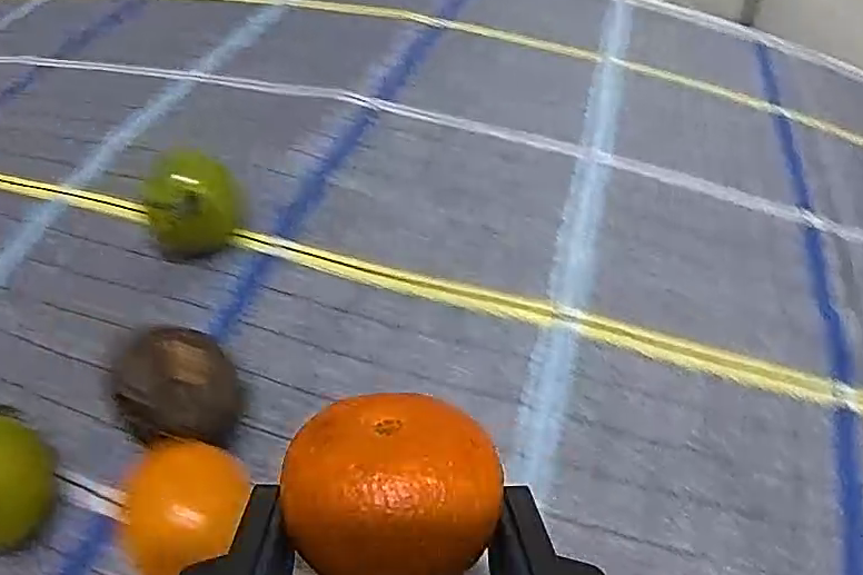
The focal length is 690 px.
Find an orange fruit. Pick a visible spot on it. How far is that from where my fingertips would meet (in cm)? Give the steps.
Where the fingertips would meet: pixel (391, 518), depth ≈ 12.9 cm
Orange fruit: pixel (389, 479), depth ≈ 10.3 cm
Forward = object depth − fingertip depth = 10.3 − 12.9 = -2.6 cm
Right of the fingertips ≈ 0.0 cm
Down from the fingertips ≈ -1.4 cm
Total distance = √(forward² + right² + down²) = √((-2.6)² + 0.0² + (-1.4)²) = 3.0 cm
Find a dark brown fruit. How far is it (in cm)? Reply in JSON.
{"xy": [172, 379], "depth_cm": 17.1}
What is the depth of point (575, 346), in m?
0.216
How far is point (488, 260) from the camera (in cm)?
24.1
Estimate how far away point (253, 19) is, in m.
0.384
